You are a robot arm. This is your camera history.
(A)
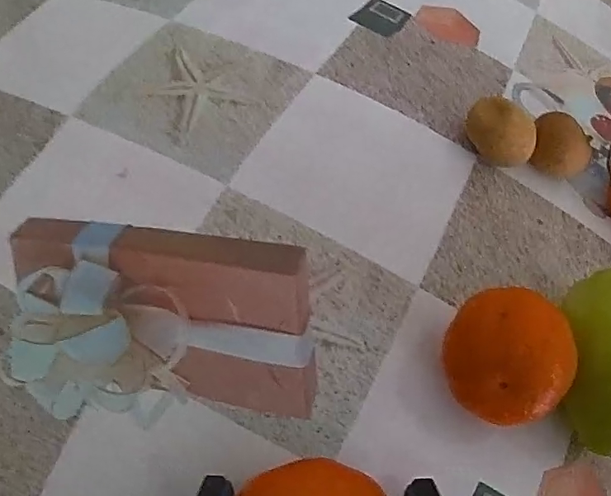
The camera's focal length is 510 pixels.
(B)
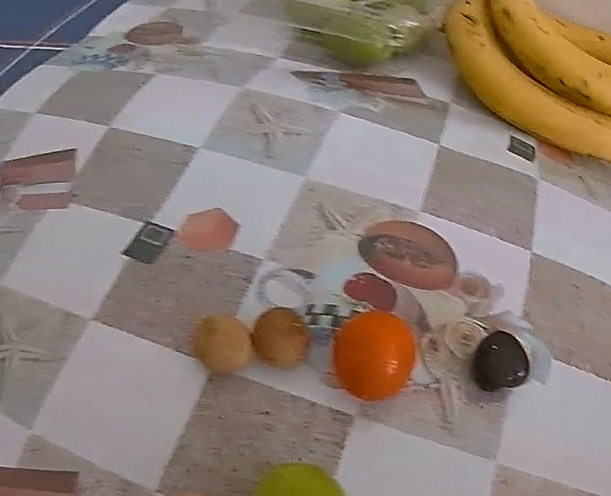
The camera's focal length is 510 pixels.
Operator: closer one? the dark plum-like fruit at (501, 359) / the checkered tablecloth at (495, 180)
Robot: The dark plum-like fruit.
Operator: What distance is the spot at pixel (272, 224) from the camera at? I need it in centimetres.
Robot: 27.0 cm.
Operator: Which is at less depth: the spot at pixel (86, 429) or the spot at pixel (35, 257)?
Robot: The spot at pixel (86, 429).
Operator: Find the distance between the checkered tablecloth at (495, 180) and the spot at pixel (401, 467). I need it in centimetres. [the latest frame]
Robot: 18.8 cm.
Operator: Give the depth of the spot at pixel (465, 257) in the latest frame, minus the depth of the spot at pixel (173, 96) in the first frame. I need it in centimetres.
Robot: 8.9 cm.
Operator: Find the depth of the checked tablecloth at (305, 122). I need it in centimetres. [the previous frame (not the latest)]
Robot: 17.5 cm.
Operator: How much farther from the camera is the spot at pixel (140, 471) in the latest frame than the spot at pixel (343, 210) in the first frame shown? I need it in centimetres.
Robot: 2.7 cm.
